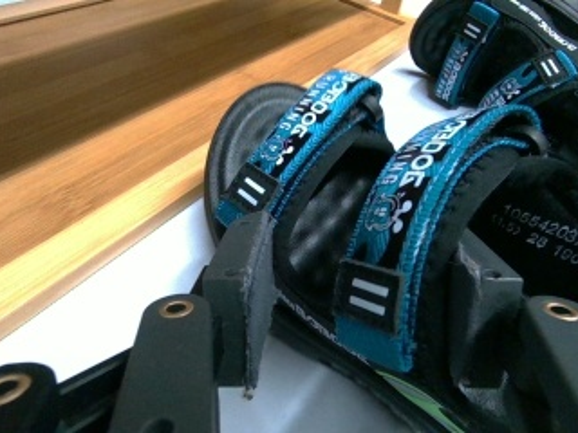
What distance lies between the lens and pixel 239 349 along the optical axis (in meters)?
0.076

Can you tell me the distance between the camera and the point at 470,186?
3.42 inches

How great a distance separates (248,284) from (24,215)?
14.0cm

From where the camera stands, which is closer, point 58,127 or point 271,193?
point 271,193

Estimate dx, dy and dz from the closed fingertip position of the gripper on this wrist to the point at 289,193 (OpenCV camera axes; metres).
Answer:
(-0.016, -0.013, 0.008)

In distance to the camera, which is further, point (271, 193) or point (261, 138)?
point (261, 138)

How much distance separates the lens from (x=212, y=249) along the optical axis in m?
0.174

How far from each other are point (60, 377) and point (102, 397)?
0.086 meters

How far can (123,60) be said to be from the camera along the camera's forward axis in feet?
0.861

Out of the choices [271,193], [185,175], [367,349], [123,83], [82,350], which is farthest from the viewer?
[123,83]

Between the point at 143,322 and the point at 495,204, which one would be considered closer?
the point at 143,322

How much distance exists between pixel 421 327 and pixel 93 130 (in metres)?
0.197

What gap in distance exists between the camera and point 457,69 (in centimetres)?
25.8

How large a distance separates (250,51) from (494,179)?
0.804 feet

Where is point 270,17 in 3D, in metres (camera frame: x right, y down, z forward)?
(-0.016, -0.174, 0.340)

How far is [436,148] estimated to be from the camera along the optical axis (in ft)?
0.297

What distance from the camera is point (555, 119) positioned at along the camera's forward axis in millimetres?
240

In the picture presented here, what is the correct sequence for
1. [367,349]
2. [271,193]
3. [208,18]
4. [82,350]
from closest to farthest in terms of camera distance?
[367,349], [271,193], [82,350], [208,18]

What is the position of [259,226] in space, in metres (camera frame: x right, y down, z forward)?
(-0.007, 0.002, 0.094)

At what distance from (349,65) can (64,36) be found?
0.654 ft

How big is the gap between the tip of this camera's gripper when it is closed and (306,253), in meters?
0.021

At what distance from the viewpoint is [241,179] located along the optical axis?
0.128 meters

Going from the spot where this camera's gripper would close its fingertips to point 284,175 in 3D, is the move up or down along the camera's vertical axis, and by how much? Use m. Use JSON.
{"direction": "up", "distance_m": 0.018}

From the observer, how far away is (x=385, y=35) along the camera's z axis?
13.29 inches

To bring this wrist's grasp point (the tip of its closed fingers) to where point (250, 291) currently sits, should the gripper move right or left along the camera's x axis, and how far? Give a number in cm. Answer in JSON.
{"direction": "left", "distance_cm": 2.3}

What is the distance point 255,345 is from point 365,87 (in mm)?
96

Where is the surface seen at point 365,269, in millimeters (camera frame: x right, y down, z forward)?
(17, 12, 84)
